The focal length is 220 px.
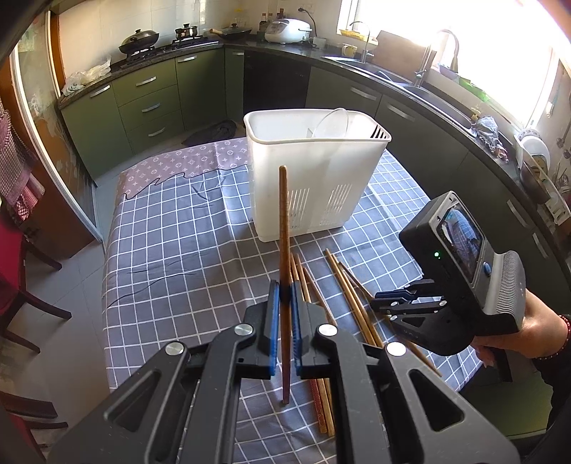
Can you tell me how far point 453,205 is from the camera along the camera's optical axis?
5.53 inches

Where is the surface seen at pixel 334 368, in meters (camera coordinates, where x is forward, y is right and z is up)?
(0.064, 0.018, -0.046)

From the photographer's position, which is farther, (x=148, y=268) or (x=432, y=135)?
(x=432, y=135)

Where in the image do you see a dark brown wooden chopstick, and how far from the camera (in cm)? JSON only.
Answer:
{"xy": [284, 221], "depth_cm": 12.2}

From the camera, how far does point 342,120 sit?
0.732ft

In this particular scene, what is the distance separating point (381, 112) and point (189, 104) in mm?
1420

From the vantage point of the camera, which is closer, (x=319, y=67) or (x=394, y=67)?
(x=319, y=67)

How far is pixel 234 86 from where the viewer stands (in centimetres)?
139.5

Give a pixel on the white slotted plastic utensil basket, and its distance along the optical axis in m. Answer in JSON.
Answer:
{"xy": [314, 178], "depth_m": 0.213}

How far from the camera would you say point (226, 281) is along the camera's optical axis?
0.852 ft

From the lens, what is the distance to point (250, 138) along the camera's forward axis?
0.168 m

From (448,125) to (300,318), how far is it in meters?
0.848

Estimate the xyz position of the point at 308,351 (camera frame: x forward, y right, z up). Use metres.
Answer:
(0.072, 0.009, -0.043)

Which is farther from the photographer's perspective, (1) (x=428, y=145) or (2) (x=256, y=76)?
(2) (x=256, y=76)

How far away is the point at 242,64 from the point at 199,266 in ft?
4.987

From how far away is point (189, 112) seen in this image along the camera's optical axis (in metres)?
1.459

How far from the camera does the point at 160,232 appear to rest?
0.289m

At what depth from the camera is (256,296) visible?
25.3 cm

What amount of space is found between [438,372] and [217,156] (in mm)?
517
